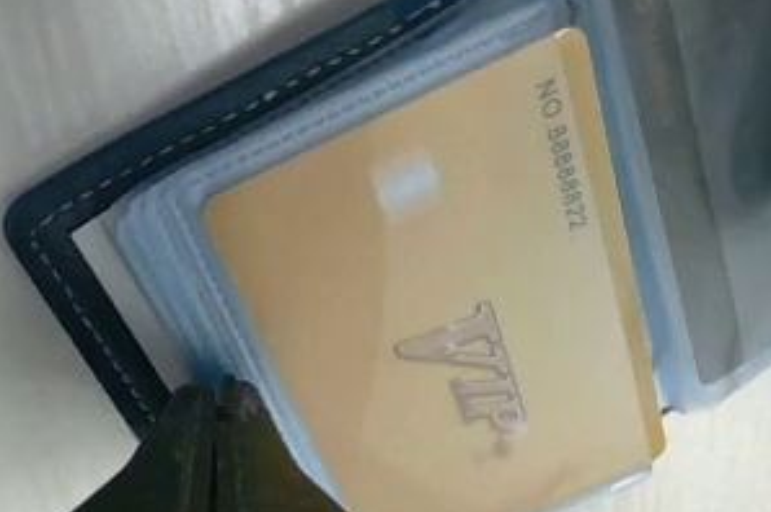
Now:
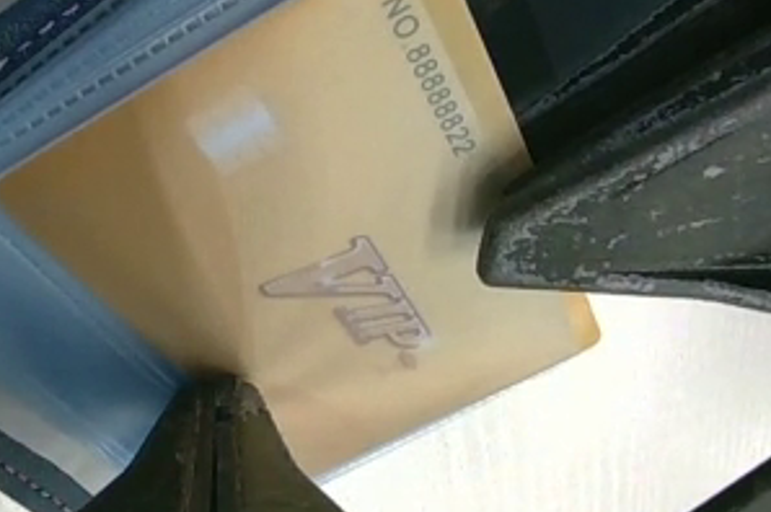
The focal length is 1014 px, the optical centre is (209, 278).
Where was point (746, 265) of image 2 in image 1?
moved
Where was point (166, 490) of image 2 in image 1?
on the gripper
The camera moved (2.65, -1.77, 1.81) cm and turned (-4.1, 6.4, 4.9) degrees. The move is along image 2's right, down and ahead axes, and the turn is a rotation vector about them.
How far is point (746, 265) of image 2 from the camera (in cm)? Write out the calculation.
Match in image 1: it moved, so can't triangulate
Depth by eye ≈ 12.4 cm
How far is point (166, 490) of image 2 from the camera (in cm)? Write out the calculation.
Match in image 1: it moves with the camera, so can't triangulate
Depth by eye ≈ 10.0 cm
